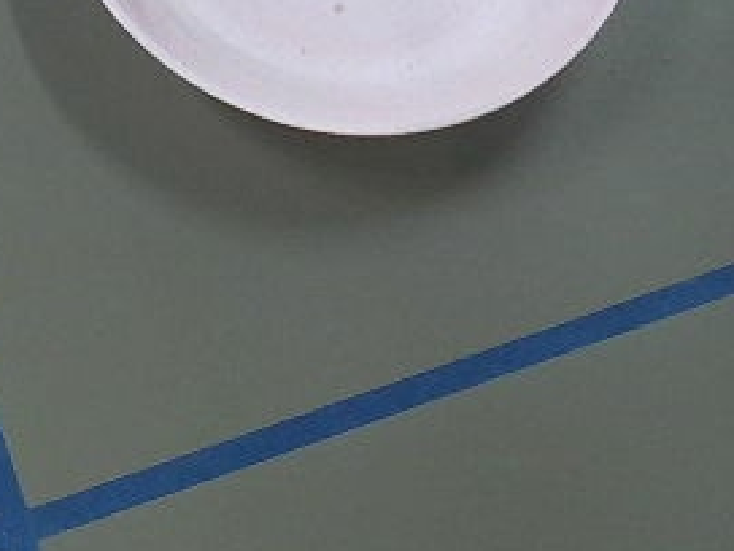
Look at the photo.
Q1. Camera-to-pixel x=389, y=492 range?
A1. 399 mm

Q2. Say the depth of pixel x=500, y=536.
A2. 402 mm

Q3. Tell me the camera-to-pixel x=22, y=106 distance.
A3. 410 mm

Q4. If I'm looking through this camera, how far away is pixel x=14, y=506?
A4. 380 mm

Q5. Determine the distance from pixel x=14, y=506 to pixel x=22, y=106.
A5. 129 mm

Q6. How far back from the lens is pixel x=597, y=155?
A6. 438 mm

